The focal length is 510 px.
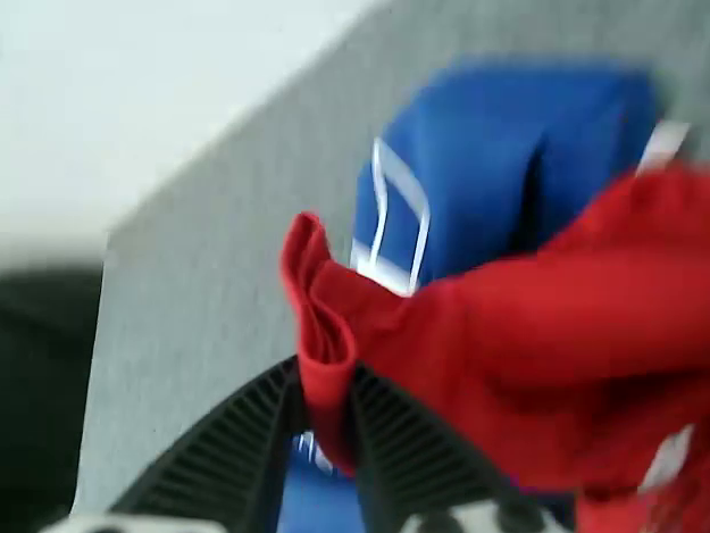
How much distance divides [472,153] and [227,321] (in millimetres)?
237

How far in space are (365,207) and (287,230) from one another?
13.8 centimetres

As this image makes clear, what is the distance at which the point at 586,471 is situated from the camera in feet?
0.488

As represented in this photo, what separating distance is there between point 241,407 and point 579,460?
0.337 feet

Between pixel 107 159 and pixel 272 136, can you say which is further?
pixel 107 159

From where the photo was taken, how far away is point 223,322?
38.4 centimetres

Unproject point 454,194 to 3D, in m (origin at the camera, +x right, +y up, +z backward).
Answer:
(0.042, 0.030, -0.214)

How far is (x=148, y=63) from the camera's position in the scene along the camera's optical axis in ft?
1.427

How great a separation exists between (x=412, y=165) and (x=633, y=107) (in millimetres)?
90

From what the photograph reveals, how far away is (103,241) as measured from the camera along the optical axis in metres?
0.635

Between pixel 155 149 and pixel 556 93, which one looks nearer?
pixel 556 93

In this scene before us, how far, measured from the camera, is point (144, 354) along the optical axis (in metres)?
0.443

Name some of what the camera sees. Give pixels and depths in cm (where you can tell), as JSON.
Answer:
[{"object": "blue shirt", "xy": [503, 155], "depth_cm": 20.6}, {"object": "red shirt", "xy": [537, 338]}]

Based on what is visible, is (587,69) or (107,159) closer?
(587,69)

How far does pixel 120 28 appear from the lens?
40.8cm

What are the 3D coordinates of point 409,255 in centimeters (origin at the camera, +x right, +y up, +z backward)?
(2.4, 0.5, -22.4)

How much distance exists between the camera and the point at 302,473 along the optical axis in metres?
0.253

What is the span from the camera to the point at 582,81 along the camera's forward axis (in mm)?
206
